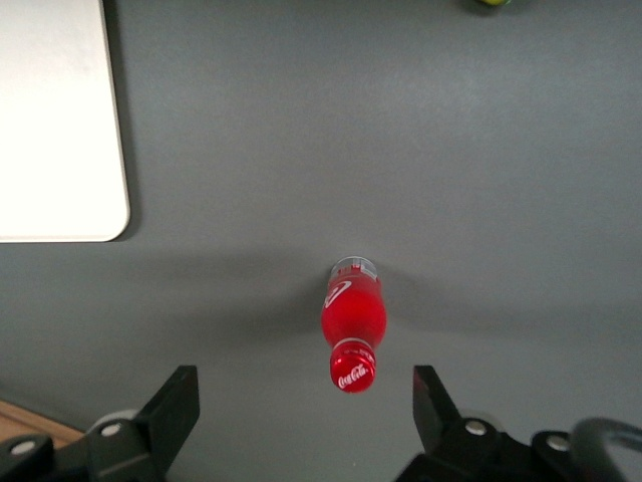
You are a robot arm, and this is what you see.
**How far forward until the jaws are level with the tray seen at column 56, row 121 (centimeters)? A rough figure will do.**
26 cm.

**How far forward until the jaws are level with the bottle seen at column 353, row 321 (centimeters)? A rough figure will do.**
12 cm.

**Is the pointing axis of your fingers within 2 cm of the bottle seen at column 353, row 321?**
No.

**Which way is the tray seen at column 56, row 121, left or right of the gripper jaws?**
Left.

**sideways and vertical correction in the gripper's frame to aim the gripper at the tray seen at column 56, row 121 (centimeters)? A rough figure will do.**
Left: 27 cm, up: 14 cm.

